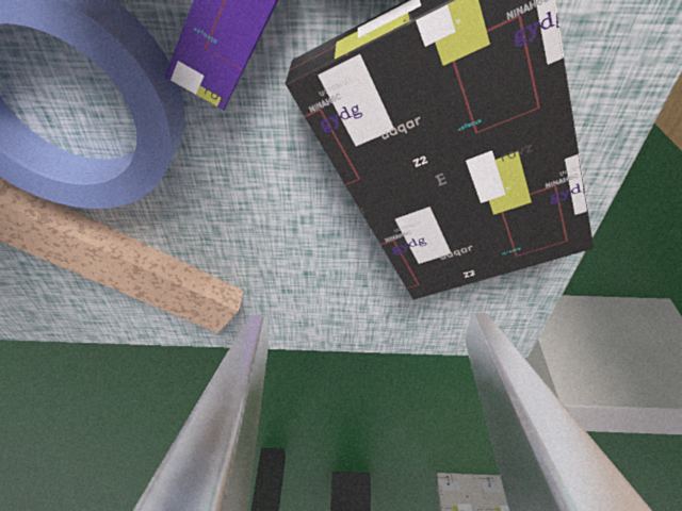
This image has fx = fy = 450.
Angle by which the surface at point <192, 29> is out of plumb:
90°
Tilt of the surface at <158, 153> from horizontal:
0°
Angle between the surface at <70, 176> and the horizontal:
90°
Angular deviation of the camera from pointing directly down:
44°
